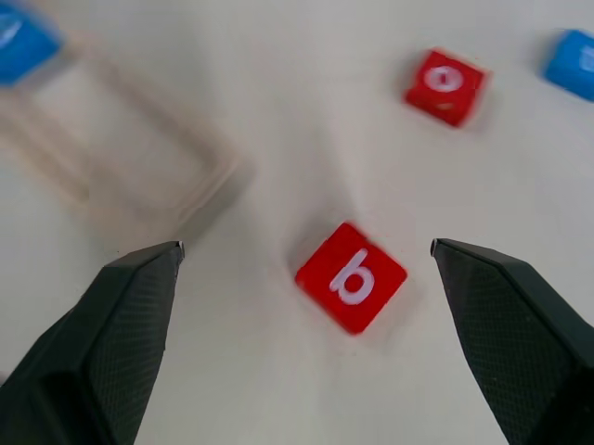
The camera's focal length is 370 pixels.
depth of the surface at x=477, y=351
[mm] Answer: 80mm
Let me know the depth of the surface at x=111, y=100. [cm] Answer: 16.7cm
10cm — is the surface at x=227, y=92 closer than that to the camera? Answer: nope
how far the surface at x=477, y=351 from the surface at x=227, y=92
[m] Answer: 0.147m
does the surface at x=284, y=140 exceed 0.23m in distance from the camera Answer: nope
